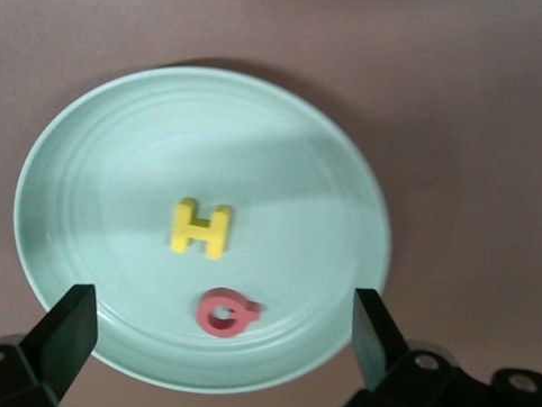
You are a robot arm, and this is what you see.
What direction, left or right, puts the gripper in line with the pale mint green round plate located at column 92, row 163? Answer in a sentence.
The pale mint green round plate located at column 92, row 163 lies to the gripper's left.
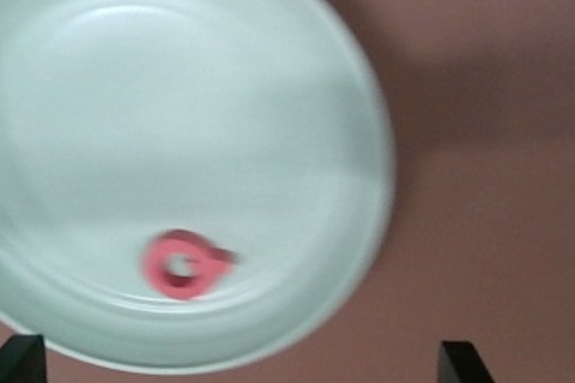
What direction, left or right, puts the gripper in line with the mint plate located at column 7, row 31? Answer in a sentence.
The mint plate located at column 7, row 31 lies to the gripper's left.
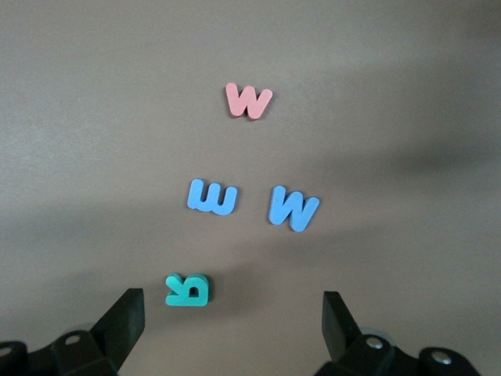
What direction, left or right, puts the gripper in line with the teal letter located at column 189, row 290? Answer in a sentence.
The teal letter located at column 189, row 290 lies to the gripper's left.
